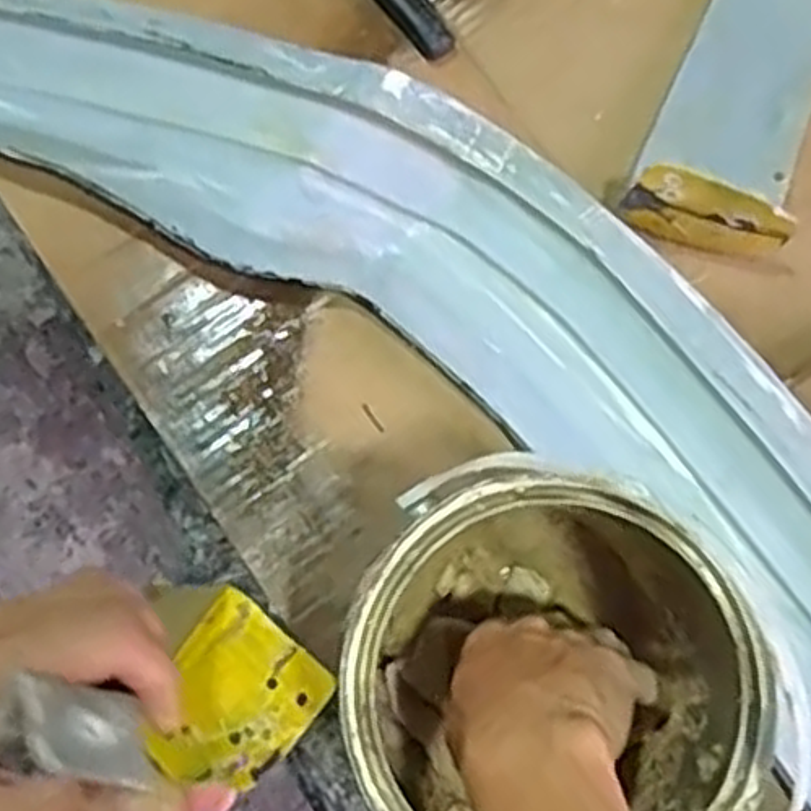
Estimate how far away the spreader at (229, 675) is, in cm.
57.8
